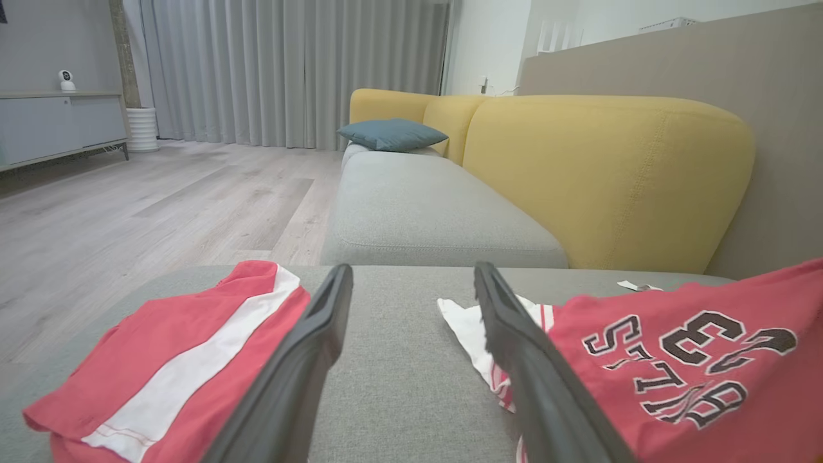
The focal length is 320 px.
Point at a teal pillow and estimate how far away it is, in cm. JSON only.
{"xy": [398, 136], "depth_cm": 167.2}
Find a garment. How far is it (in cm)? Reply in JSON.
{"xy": [144, 402], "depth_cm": 20.9}
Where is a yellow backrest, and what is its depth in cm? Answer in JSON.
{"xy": [624, 168], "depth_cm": 63.7}
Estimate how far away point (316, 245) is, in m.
1.358
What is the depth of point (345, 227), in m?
0.692
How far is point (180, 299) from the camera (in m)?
0.305
